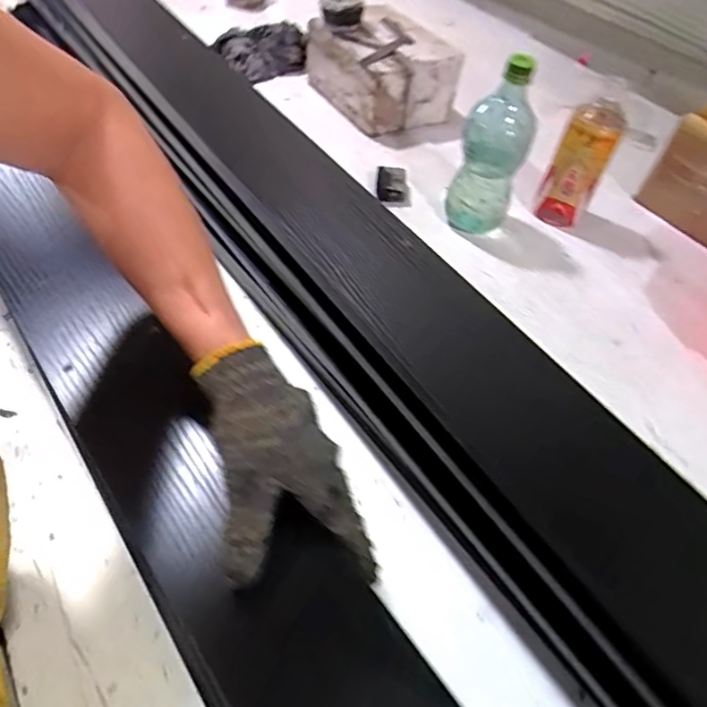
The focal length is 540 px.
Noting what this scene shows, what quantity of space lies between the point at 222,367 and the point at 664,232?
2.152 feet

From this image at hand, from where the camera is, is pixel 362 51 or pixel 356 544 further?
pixel 362 51

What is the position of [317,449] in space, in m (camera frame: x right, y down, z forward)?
(-0.023, 0.060, 0.335)

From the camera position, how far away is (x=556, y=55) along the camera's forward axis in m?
1.065

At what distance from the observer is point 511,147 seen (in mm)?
669

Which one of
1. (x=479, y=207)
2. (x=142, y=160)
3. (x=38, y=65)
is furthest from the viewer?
(x=479, y=207)

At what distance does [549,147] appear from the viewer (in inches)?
31.83

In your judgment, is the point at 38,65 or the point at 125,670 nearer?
the point at 38,65

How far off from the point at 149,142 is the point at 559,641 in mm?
422

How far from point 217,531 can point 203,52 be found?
587 mm

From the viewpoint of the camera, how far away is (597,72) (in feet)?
3.470

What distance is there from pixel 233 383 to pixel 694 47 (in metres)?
0.975

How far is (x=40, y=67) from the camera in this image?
29.1cm

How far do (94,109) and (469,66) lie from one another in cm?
95.7

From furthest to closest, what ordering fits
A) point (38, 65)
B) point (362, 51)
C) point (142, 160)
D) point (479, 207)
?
1. point (362, 51)
2. point (479, 207)
3. point (142, 160)
4. point (38, 65)

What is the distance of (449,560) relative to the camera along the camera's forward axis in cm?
43.8

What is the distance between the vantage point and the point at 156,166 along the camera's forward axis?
35.3 cm

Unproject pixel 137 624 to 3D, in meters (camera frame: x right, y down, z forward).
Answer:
(-0.155, 0.194, 0.387)

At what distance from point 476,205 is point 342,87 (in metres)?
0.350

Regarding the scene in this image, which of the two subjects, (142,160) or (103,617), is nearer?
(142,160)

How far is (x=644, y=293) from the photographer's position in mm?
659

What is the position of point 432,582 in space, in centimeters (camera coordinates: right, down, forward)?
(6.3, 18.2, 43.0)

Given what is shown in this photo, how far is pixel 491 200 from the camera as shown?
65.5 cm
